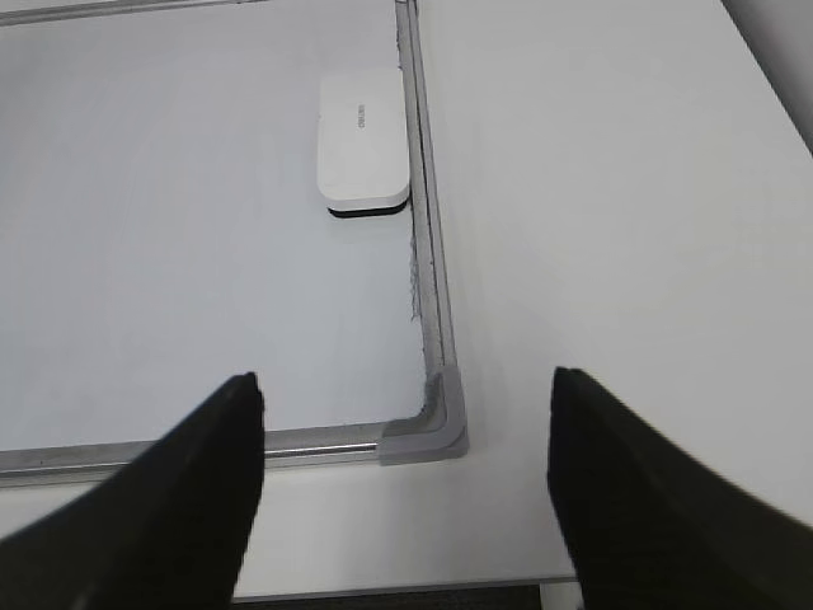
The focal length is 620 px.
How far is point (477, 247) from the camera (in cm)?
41.5
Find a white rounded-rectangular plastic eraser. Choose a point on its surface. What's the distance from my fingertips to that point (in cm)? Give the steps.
Where the fingertips would meet: at (403, 412), depth: about 12.1 cm
White rounded-rectangular plastic eraser: at (362, 164), depth: about 42.5 cm
Ahead = object depth - fingertip depth = 42.5 - 12.1 = 30.4 cm
Right of the fingertips: about -3.1 cm
Down from the fingertips: about -10.5 cm
Straight-line distance = sqrt(ahead^2 + right^2 + down^2) = sqrt(30.4^2 + (-3.1)^2 + (-10.5)^2) = 32.3 cm
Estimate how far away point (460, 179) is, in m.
0.452
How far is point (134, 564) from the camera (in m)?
0.064
